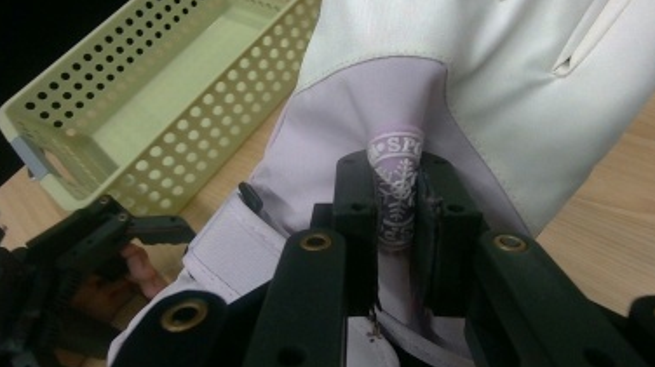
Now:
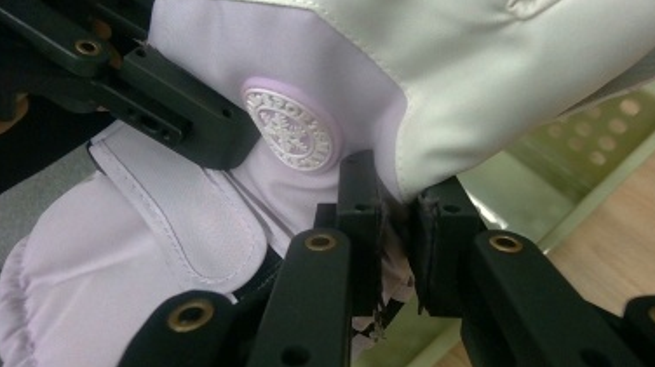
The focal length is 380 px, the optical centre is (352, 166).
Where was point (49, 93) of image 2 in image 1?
moved
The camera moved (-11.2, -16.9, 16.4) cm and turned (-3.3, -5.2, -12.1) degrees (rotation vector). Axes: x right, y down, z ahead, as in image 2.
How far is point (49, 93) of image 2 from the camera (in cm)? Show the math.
Match in image 1: it moved, so can't triangulate
Depth by eye ≈ 9.6 cm
